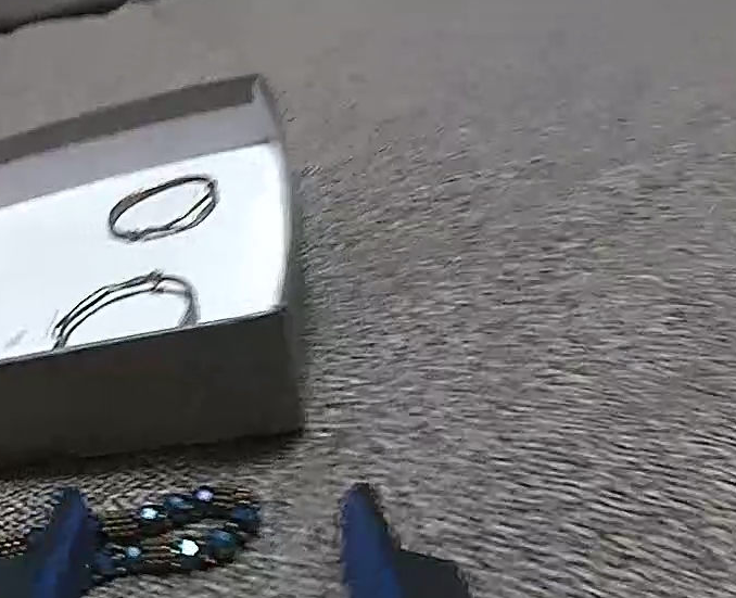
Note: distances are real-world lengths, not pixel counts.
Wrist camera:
The distance separating the point at <635, 557> and the point at <324, 513> is roughly 0.07 metres.
The point at <324, 513> has a depth from the camera of 0.14 metres.
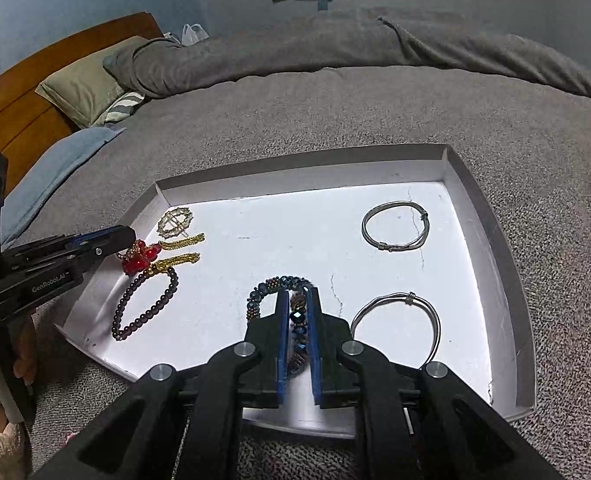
The distance separating the point at <401, 165> and the point at <366, 229> is roughly 0.07 metres.
The point at <142, 133> has a depth from the camera of 0.56 metres.
